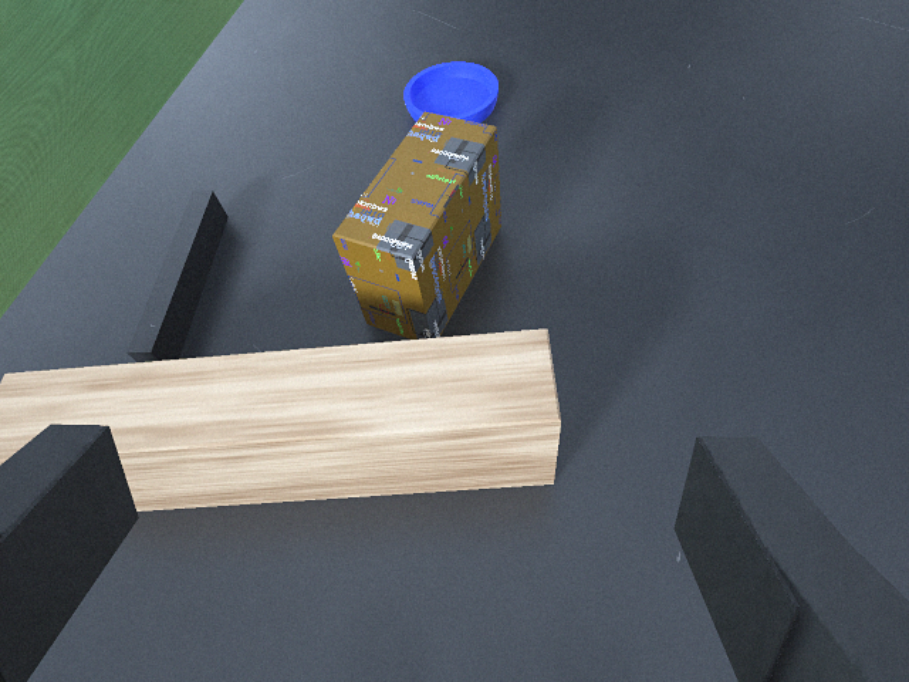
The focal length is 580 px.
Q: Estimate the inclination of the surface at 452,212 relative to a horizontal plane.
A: 89°
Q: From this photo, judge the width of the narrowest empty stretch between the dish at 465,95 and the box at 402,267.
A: 2.4 in
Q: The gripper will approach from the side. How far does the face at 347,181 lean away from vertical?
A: 90°
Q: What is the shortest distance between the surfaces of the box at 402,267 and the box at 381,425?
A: 1.3 in
